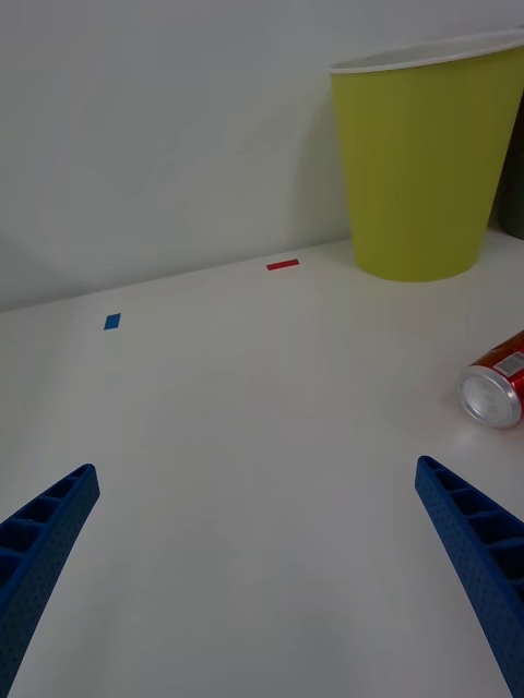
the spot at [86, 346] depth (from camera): 53.4 cm.
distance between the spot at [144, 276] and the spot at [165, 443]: 35.4 cm.
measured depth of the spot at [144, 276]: 65.4 cm.
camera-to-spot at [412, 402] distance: 36.3 cm.
